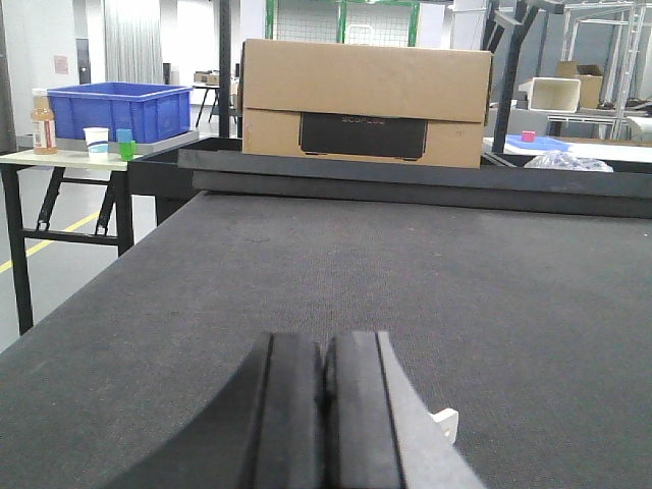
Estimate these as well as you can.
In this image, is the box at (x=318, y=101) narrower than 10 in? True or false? true
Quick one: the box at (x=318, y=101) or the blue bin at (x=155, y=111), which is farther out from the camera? Farther: the blue bin
